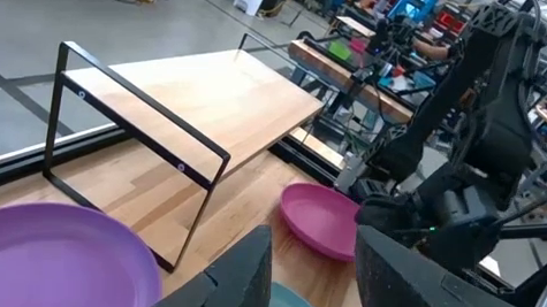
To center on the purple plate near (35,256), the arm must translate left.
For the fingertips to be even with the purple plate near (35,256), the arm must advance 21.8 centimeters.
The up/down offset of the purple plate near (35,256) from the tool axis, in the tool frame, is 14.2 centimeters down.
